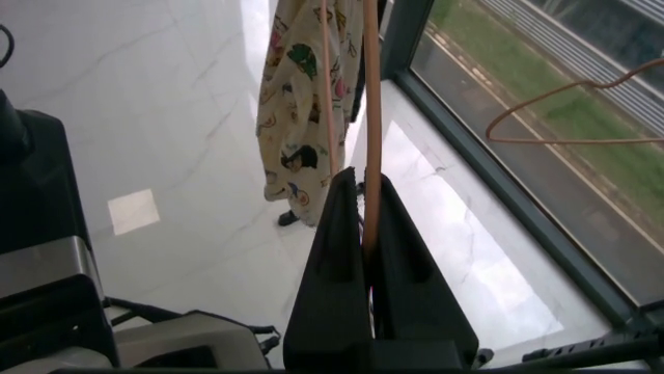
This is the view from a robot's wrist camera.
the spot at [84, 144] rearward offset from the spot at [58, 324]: 3.3 ft.
